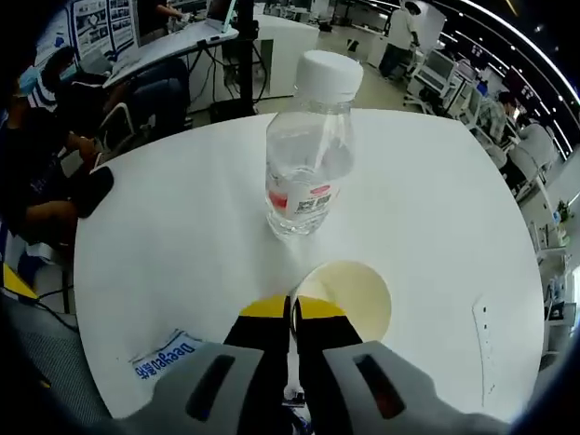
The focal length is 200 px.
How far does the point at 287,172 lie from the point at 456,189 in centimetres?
37.8

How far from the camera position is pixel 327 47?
2850 mm

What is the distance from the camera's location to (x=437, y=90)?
1.447 metres

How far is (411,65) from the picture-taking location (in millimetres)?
1849

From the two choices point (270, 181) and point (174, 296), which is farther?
point (174, 296)

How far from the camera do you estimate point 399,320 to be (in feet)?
0.574

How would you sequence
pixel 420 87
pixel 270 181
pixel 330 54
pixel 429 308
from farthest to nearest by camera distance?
pixel 420 87 > pixel 429 308 > pixel 270 181 > pixel 330 54

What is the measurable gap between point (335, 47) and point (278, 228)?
4.670 metres

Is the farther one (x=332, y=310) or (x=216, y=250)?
(x=216, y=250)

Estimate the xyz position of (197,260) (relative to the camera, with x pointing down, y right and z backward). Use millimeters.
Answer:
(45, -96, -186)

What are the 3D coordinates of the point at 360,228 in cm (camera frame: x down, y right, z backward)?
(1.4, 8.4, -22.4)

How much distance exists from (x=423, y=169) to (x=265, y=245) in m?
0.305

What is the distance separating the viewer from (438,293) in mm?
192

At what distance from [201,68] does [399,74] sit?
2941 mm

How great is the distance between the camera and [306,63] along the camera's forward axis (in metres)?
0.067

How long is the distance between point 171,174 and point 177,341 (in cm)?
20.8

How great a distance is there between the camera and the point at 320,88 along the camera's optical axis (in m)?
0.074

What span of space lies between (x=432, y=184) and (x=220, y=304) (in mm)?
365

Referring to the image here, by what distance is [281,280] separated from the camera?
188 millimetres

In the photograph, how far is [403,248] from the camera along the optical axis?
0.217 meters

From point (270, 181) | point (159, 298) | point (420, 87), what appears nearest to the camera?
point (270, 181)

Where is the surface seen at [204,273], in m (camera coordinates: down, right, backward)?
(0.057, -0.087, -0.181)

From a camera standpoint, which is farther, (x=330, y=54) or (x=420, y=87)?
(x=420, y=87)
